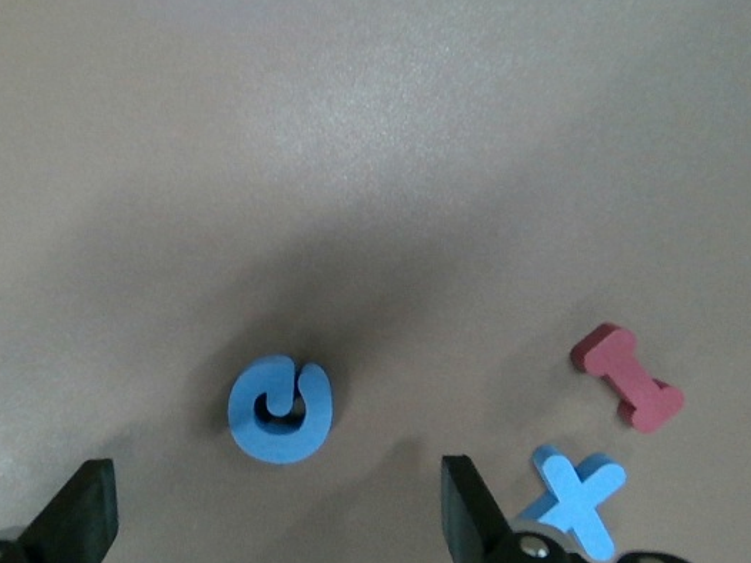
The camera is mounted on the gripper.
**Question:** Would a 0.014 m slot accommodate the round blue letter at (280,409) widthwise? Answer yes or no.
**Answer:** no

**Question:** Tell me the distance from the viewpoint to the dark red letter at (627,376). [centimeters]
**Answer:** Roughly 16.1 cm from the viewpoint.

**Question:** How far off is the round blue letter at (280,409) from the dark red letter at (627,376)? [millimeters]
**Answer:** I'd say 103 mm.

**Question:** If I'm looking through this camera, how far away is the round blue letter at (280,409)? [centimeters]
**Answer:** 16.5 cm.

